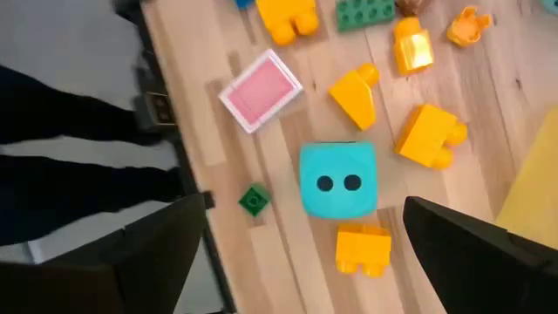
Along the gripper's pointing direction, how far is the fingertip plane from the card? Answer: That'd be 27.4 centimetres.
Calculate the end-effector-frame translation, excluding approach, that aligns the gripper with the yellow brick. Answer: Shift 9.2 centimetres to the right and 16.9 centimetres down.
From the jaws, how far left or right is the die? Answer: Roughly 5.0 centimetres to the right.
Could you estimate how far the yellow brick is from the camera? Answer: The camera is 34.5 centimetres from the yellow brick.
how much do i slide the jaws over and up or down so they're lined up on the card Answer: Slide 3.6 centimetres to the left and 1.0 centimetres up.
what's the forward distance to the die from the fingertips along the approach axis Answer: About 17.3 centimetres.
